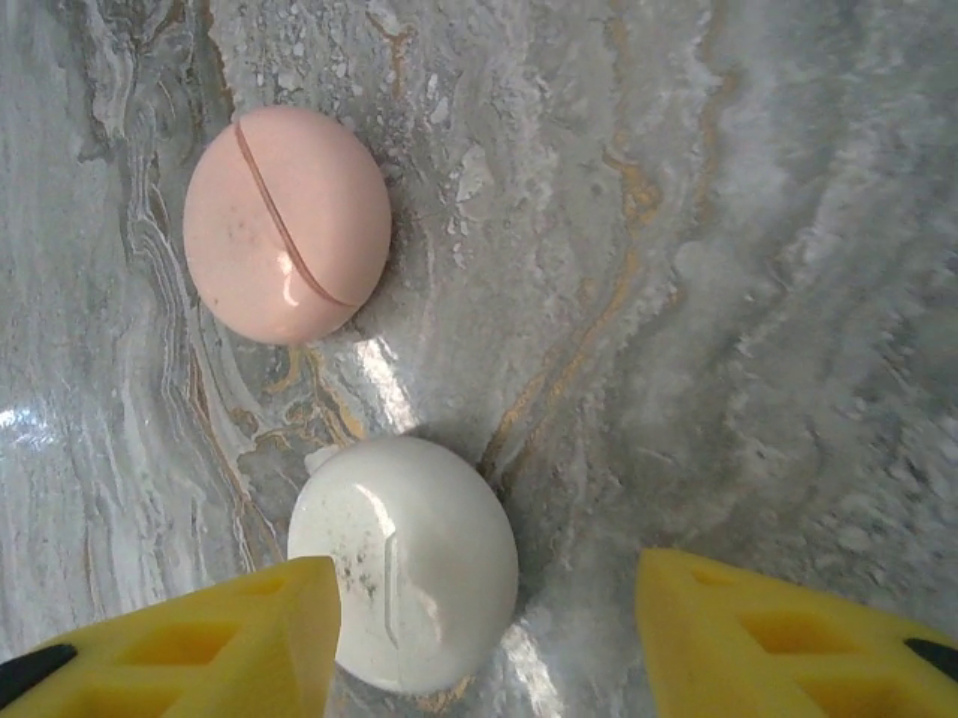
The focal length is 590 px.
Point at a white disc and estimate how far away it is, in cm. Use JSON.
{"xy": [410, 524], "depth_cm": 10.3}
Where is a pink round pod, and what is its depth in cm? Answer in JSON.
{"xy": [288, 220], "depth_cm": 11.3}
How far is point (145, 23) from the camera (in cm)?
16.1
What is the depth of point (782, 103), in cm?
9.2
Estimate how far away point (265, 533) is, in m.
0.15
